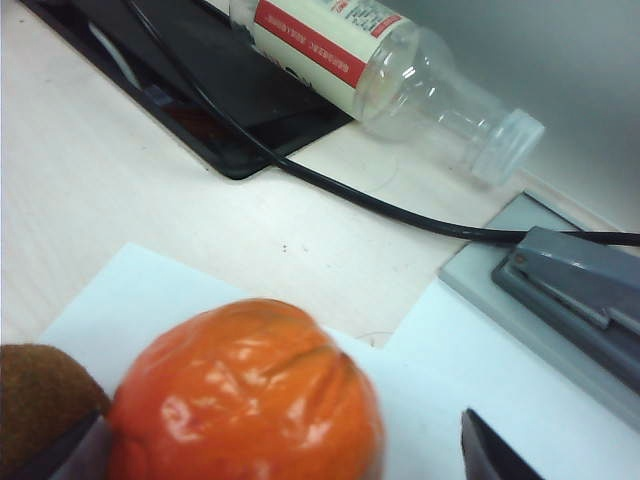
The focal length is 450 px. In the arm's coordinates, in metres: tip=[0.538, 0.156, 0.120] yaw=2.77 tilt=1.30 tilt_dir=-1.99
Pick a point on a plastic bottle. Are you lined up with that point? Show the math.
Plastic bottle: at (385, 59)
Spot straight below the gripper: (283, 415)
Error right in the picture ≈ 0.041 m
Error up in the picture ≈ 0.206 m
Picture right, in the arm's axes = (cos(yaw), sin(yaw)) = (cos(2.77), sin(2.77)) = (-0.932, 0.363)
Picture up, in the arm's axes = (-sin(yaw), cos(yaw)) = (-0.363, -0.932)
Move = error right × picture right + error up × picture up = 0.041 × (-0.932, 0.363) + 0.206 × (-0.363, -0.932) = (-0.113, -0.177) m
Goal = tip + move = (0.538, 0.156) + (-0.113, -0.177) = (0.425, -0.021) m
Distance to move = √((-0.113)² + (-0.177)²) = 0.210 m
Lined up (within 0.02 m)? 0.210 ≥ 0.02, so no
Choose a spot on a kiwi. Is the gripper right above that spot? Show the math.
Kiwi: at (39, 399)
Spot straight below the gripper: (283, 415)
Error right in the picture ≈ -0.062 m
Error up in the picture ≈ 0.011 m
Picture right, in the arm's axes = (cos(yaw), sin(yaw)) = (cos(2.77), sin(2.77)) = (-0.932, 0.363)
Picture up, in the arm's axes = (-sin(yaw), cos(yaw)) = (-0.363, -0.932)
Move = error right × picture right + error up × picture up = -0.062 × (-0.932, 0.363) + 0.011 × (-0.363, -0.932) = (0.054, -0.033) m
Goal = tip + move = (0.538, 0.156) + (0.054, -0.033) = (0.592, 0.123) m
Distance to move = √(0.054² + (-0.033)²) = 0.063 m
Lined up (within 0.02 m)? 0.063 ≥ 0.02, so no
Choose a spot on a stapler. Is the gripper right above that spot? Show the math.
Stapler: at (580, 290)
Spot straight below the gripper: (283, 415)
Error right in the picture ≈ 0.127 m
Error up in the picture ≈ 0.084 m
Picture right, in the arm's axes = (cos(yaw), sin(yaw)) = (cos(2.77), sin(2.77)) = (-0.932, 0.363)
Picture up, in the arm's axes = (-sin(yaw), cos(yaw)) = (-0.363, -0.932)
Move = error right × picture right + error up × picture up = 0.127 × (-0.932, 0.363) + 0.084 × (-0.363, -0.932) = (-0.149, -0.032) m
Goal = tip + move = (0.538, 0.156) + (-0.149, -0.032) = (0.389, 0.124) m
Distance to move = √((-0.149)² + (-0.032)²) = 0.152 m
Lined up (within 0.02 m)? 0.152 ≥ 0.02, so no
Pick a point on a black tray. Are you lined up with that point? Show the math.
Black tray: at (217, 97)
Spot straight below the gripper: (283, 415)
Error right in the picture ≈ -0.052 m
Error up in the picture ≈ 0.208 m
Picture right, in the arm's axes = (cos(yaw), sin(yaw)) = (cos(2.77), sin(2.77)) = (-0.932, 0.363)
Picture up, in the arm's axes = (-sin(yaw), cos(yaw)) = (-0.363, -0.932)
Move = error right × picture right + error up × picture up = -0.052 × (-0.932, 0.363) + 0.208 × (-0.363, -0.932) = (-0.027, -0.213) m
Goal = tip + move = (0.538, 0.156) + (-0.027, -0.213) = (0.511, -0.057) m
Distance to move = √((-0.027)² + (-0.213)²) = 0.215 m
Lined up (within 0.02 m)? 0.215 ≥ 0.02, so no
